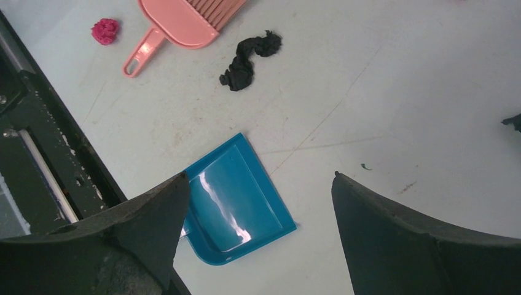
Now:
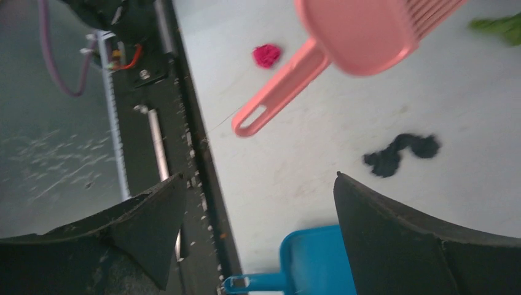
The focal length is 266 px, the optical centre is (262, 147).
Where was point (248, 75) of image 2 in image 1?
[98, 58]
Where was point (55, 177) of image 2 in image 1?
out of view
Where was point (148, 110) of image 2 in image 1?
[17, 132]
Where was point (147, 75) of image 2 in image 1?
[4, 99]
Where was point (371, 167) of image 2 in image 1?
[228, 86]
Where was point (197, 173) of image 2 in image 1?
[82, 168]
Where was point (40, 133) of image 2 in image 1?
out of view
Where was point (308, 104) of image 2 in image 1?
[157, 57]
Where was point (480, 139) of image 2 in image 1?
[311, 17]
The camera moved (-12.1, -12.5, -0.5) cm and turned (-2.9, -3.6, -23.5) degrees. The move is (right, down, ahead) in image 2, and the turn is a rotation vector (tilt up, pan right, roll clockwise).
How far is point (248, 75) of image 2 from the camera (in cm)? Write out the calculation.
Same point in image 1: (98, 58)
Lens distortion: small
With the camera's turn undone = (98, 58) rotated by (2.9, 3.6, 23.5) degrees = (167, -9)
Shift in y = -9 - 75 = -84 px
Pixels from centre = -9 - 147 = -156 px
Depth = (focal length * move down - pixels from centre * move ahead) / shift = (266 * (-12.5) - (-156) * (-0.5)) / (-84) = (-3325 - 78) / (-84) = -3403 / (-84) = 40.5 cm
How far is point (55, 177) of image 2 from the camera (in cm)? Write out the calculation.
Same point in image 1: out of view, so can't triangulate
Estimated depth ≈ 44.0 cm
